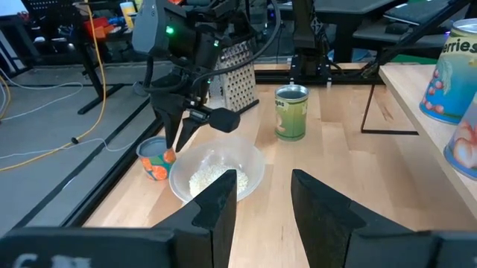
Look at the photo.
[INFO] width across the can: 6 centimetres
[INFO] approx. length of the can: 11 centimetres
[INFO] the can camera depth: 47 centimetres
